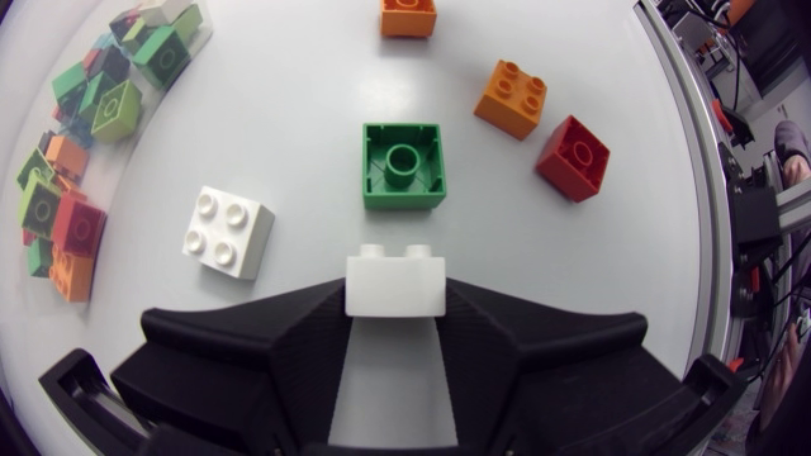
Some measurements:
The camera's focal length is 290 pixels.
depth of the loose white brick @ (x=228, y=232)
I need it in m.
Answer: Roughly 0.101 m.
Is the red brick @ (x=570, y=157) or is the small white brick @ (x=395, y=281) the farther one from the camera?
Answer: The red brick.
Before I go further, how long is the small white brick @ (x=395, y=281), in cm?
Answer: Roughly 3.2 cm.
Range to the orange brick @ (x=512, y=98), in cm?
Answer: Roughly 12.9 cm.
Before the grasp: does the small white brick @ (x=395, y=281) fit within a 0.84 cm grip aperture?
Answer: No.
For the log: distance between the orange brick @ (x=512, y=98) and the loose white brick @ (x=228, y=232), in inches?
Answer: Roughly 5.7 in.
